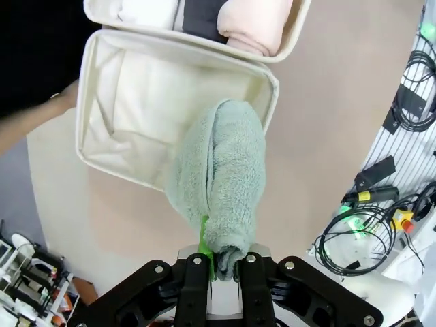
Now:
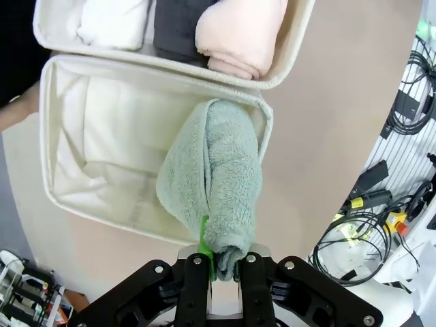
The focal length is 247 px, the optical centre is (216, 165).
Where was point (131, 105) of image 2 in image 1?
[159, 81]
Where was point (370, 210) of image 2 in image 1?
[378, 204]
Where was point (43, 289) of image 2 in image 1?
[52, 274]
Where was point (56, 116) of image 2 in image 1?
[93, 85]
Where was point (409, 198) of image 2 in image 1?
[416, 197]
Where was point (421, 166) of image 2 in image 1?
[428, 166]
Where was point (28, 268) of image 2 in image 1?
[39, 252]
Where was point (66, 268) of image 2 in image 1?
[77, 255]
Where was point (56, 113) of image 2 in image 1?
[93, 81]
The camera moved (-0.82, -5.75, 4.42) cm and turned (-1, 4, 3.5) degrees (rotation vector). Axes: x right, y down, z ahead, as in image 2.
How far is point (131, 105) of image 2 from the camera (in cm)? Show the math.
Same point in image 1: (159, 81)
Lens distortion: too large to triangulate
Estimated depth ≈ 36.5 cm
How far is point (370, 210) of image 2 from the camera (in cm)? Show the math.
Same point in image 1: (378, 204)
Lens distortion: too large to triangulate
Estimated depth ≈ 67.1 cm
